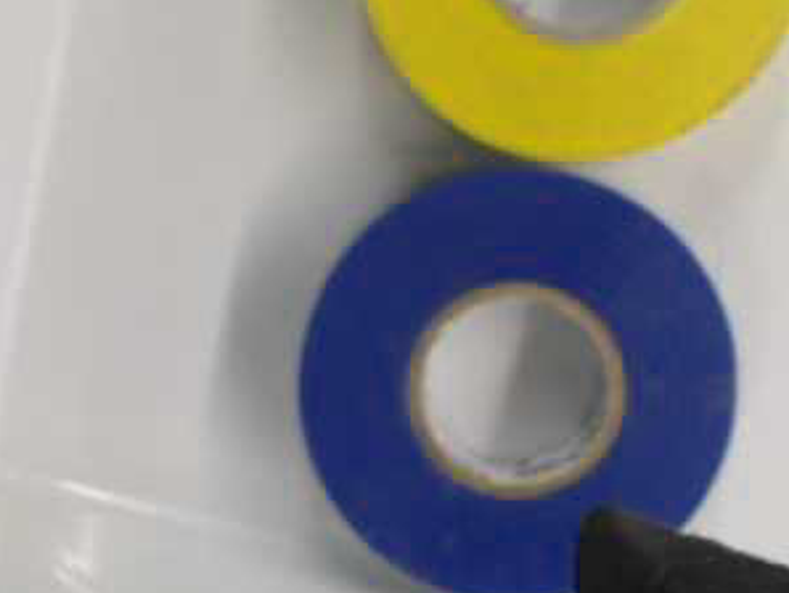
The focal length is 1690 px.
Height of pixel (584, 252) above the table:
1.8 centimetres
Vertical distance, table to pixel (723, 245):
0.0 centimetres
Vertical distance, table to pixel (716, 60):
1.9 centimetres
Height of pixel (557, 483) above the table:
1.6 centimetres
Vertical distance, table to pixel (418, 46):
1.9 centimetres
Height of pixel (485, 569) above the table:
1.9 centimetres
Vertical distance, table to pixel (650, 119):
1.9 centimetres
